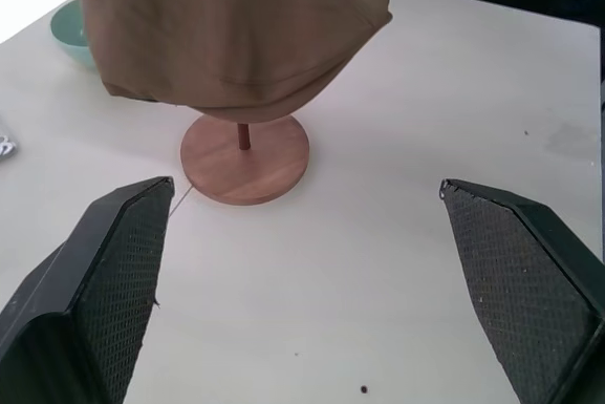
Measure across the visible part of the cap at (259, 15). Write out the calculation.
True span: about 20.2 cm
Endpoints: (84, 15), (390, 15)
Span in pixels = 390 - 84 = 306 px
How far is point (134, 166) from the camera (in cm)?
43.5
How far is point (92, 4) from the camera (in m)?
0.261
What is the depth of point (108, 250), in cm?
6.7
